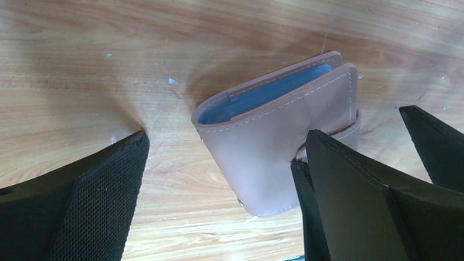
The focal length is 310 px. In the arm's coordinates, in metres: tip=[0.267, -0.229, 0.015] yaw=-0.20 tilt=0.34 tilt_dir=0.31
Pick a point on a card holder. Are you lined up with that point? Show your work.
Card holder: at (254, 121)
Where the gripper would land: (224, 132)
Error right in the image: about 0.012 m
Error up in the image: about 0.011 m
Image right, in the arm's axes = (cos(yaw), sin(yaw)) = (cos(-0.20), sin(-0.20)) = (0.980, -0.199)
Image up, in the arm's axes = (-sin(yaw), cos(yaw)) = (0.199, 0.980)
Move = error right * image right + error up * image up = 0.012 * (0.980, -0.199) + 0.011 * (0.199, 0.980) = (0.014, 0.008) m
Target = tip + move = (0.267, -0.229) + (0.014, 0.008) = (0.281, -0.221) m
Distance to move = sqrt(0.014^2 + 0.008^2) = 0.016 m
Lined up (within 0.02 m)? 0.016 < 0.02, so yes
